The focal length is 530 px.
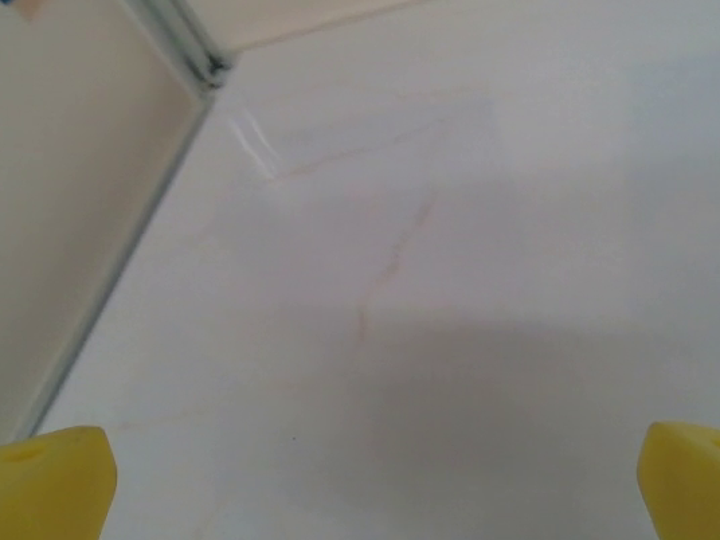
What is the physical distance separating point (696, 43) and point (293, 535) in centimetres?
32.1

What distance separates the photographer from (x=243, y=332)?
0.286 metres

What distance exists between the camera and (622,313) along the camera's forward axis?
21.2 centimetres

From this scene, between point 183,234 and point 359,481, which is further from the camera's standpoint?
point 183,234

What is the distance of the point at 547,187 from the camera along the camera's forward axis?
265 millimetres

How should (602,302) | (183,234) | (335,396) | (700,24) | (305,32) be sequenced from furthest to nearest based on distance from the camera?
1. (305,32)
2. (183,234)
3. (700,24)
4. (335,396)
5. (602,302)

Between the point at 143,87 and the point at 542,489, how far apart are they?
471 mm

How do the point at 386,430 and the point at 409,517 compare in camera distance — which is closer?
the point at 409,517

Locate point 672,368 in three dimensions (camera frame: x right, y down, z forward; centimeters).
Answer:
(11.5, 3.6, 19.3)

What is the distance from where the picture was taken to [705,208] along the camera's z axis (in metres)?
0.224

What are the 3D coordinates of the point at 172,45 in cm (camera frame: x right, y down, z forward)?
(-18.2, -21.9, 50.6)

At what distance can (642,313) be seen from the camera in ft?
0.685

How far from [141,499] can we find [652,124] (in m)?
0.309

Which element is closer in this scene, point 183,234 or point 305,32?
point 183,234

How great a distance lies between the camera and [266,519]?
0.721ft

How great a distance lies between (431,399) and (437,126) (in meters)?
0.178

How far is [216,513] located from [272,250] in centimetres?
14.6

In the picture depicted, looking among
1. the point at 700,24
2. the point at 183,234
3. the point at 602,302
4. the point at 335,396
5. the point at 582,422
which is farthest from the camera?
the point at 183,234

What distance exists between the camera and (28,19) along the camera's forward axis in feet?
1.278

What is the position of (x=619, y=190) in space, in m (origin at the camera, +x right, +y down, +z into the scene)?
(0.123, -0.038, 0.247)

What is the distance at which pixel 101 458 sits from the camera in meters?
0.092

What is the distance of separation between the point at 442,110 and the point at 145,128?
297 millimetres

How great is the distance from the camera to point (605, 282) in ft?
0.731
